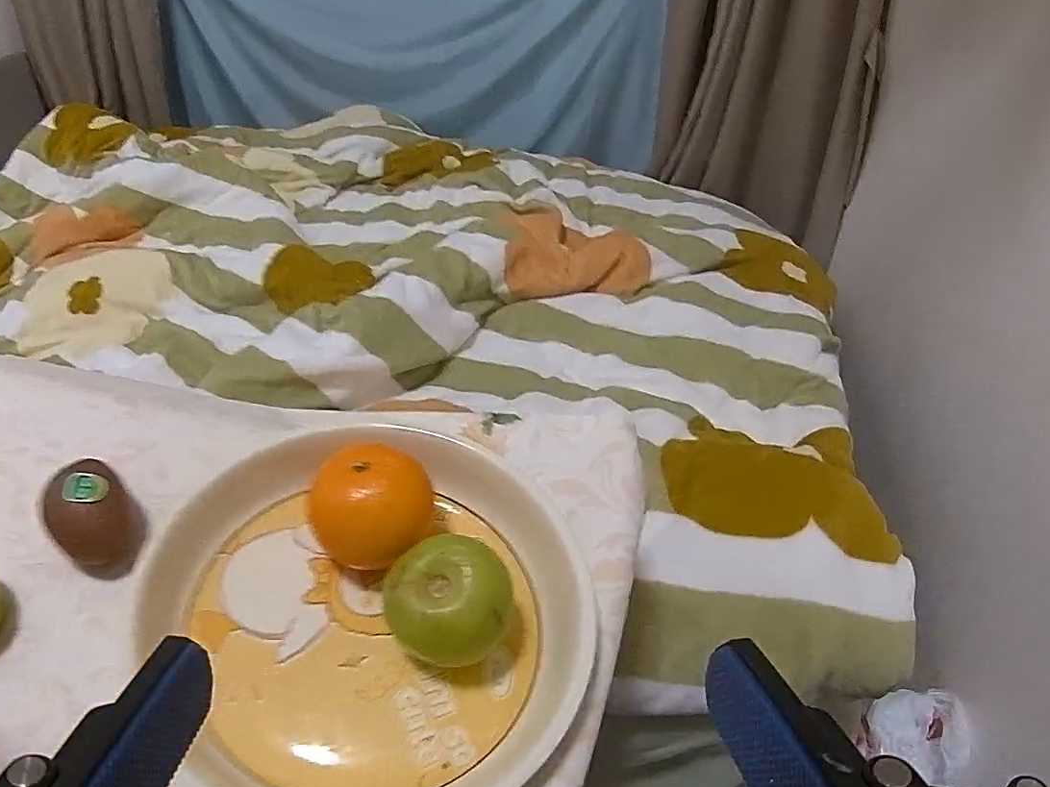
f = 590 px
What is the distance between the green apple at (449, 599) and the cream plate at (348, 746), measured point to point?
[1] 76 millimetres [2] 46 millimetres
1
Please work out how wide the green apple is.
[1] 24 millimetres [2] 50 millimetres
2
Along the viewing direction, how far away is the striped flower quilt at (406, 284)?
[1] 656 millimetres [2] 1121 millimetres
1
